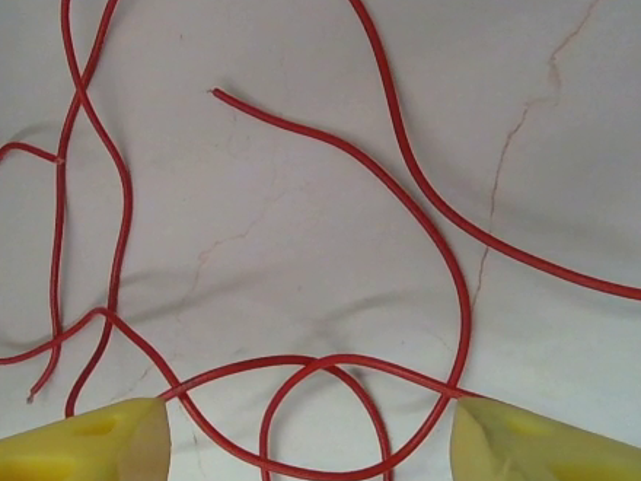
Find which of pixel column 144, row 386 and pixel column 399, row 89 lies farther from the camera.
pixel column 144, row 386
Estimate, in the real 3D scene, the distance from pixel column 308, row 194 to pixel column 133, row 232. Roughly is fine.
81 mm
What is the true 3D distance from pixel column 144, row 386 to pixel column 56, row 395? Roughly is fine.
53 mm
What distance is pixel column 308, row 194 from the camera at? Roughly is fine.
204 mm
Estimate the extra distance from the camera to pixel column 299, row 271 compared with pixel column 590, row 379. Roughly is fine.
33 mm
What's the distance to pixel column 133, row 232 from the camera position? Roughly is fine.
235 mm
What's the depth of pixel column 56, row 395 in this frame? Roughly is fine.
262 mm
